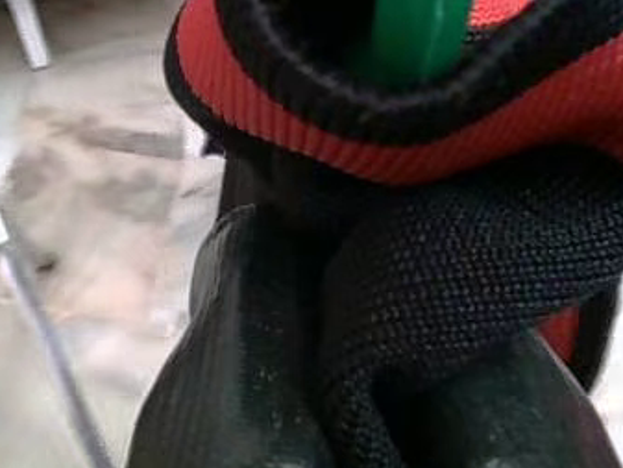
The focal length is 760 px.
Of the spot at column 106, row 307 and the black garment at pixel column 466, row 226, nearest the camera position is the black garment at pixel column 466, row 226.
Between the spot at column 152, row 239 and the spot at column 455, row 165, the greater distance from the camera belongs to the spot at column 152, row 239.
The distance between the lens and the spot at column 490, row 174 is 6.1 cm.
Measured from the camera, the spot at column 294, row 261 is 7.1 cm away.
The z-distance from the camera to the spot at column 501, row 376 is 6.1 cm.
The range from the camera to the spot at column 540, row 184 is 6.0 cm.
